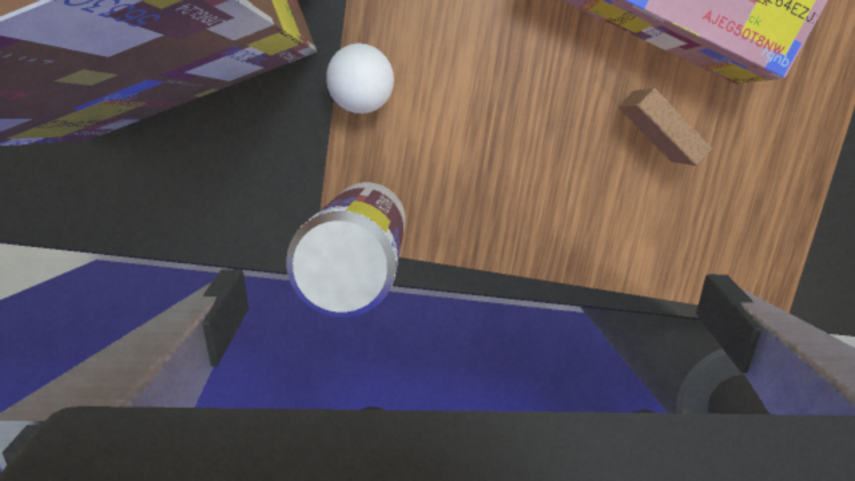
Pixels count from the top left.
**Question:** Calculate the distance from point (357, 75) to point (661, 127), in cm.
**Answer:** roughly 19.1 centimetres

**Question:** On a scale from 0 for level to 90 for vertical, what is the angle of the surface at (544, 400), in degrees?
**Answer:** roughly 90°

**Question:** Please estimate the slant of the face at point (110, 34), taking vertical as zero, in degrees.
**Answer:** roughly 0°

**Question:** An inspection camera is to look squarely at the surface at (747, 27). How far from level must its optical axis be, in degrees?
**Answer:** roughly 90°

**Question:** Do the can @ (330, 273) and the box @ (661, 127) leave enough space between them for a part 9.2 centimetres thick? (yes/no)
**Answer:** yes

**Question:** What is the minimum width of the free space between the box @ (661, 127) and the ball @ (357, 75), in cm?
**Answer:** roughly 15.2 centimetres

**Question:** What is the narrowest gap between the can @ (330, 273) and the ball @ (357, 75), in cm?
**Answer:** roughly 4.6 centimetres

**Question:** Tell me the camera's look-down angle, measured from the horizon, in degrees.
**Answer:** roughly 78°

